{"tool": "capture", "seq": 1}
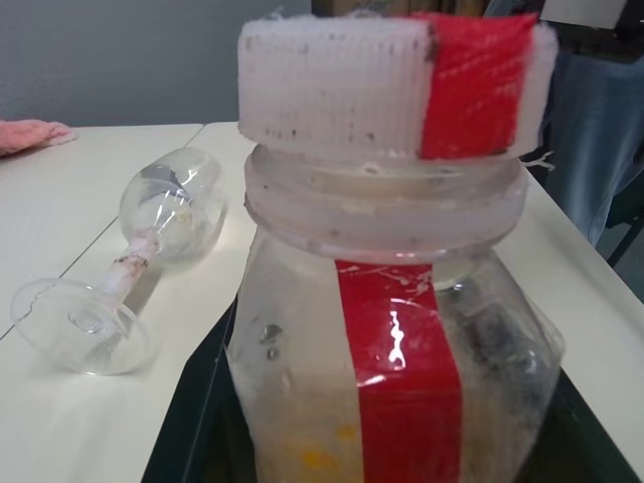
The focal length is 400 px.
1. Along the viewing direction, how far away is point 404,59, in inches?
2.5
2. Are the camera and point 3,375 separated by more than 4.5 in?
Yes.
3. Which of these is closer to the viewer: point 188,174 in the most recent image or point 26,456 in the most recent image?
point 26,456 in the most recent image
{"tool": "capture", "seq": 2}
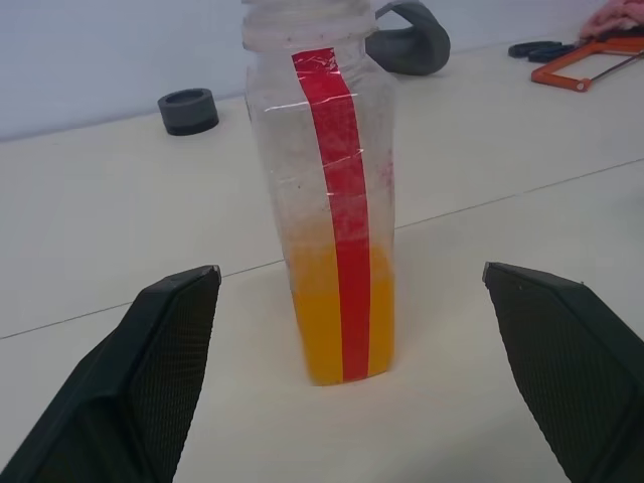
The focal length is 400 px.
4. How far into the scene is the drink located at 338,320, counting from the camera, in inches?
6.2
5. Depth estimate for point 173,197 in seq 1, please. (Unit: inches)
11.1
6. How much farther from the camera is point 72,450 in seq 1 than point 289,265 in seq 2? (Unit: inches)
1.6
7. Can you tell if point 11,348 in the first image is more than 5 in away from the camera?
Yes.
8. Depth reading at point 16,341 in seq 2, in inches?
8.9
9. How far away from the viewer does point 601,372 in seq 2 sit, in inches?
2.5
